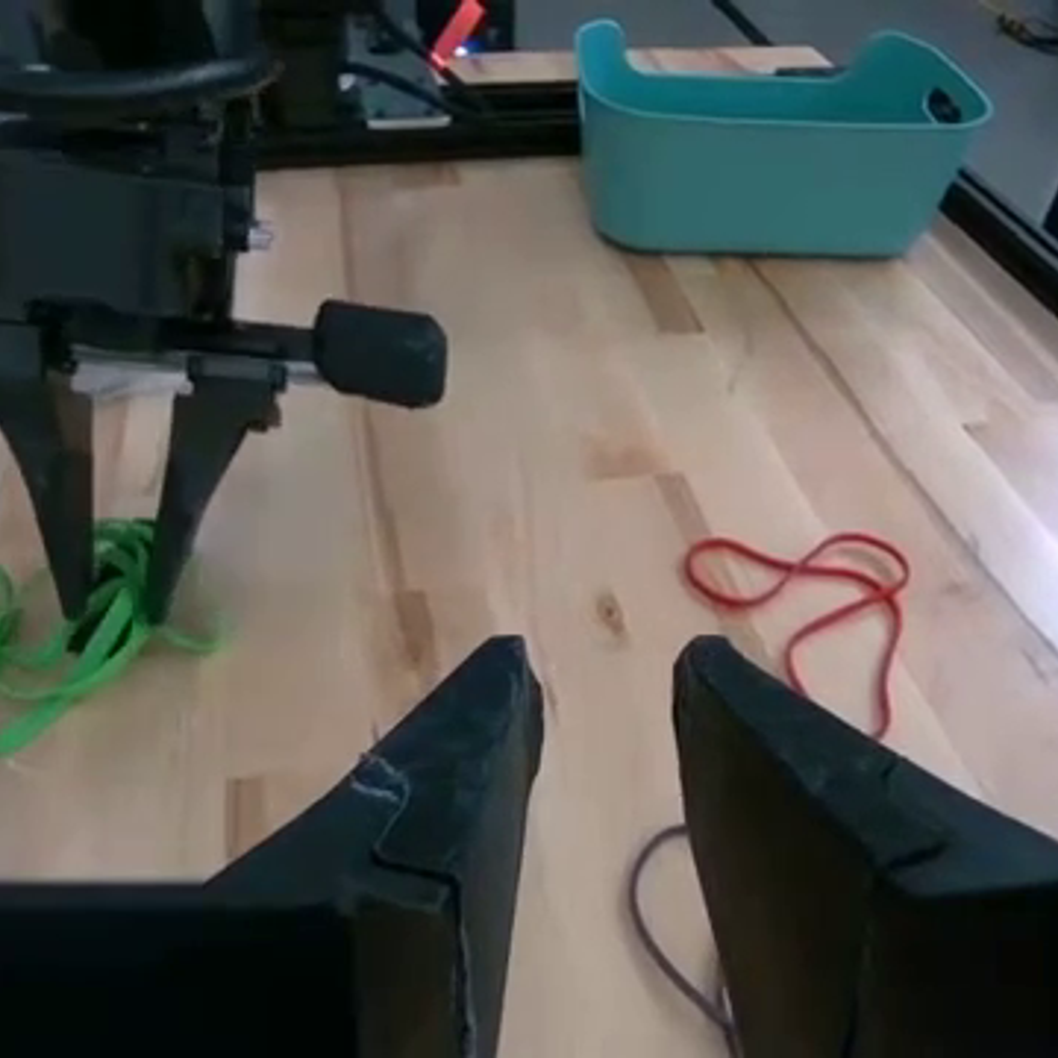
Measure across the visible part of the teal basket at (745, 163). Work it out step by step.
Real size ~ 18.7 cm
Edge pixels: (582, 134), (966, 150)
Apparent size = sqrt((966 - 582)**2 + (150 - 134)**2) = 384 px
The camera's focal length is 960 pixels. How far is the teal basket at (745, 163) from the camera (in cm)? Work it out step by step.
Distance from the camera = focal length * real size / apparent size = 960 * 18.7 / 384 = 46.8 cm
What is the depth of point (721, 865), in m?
0.088
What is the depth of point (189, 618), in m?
0.318
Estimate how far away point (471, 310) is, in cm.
46.3
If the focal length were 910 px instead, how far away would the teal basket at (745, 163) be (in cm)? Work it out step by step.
Distance from the camera = focal length * real size / apparent size = 910 * 18.7 / 384 = 44.3 cm
